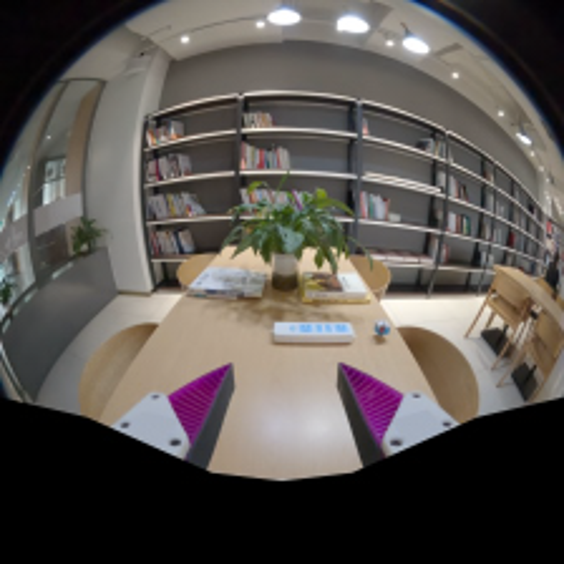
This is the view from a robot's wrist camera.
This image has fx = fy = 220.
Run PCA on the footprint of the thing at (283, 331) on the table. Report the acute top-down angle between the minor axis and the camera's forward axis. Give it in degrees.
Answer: Approx. 3°
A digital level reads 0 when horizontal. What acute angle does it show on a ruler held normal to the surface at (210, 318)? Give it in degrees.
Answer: Approx. 90°
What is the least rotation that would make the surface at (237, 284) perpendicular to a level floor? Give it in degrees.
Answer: Approx. 89°
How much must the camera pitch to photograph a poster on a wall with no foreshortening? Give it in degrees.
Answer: Approx. 26°
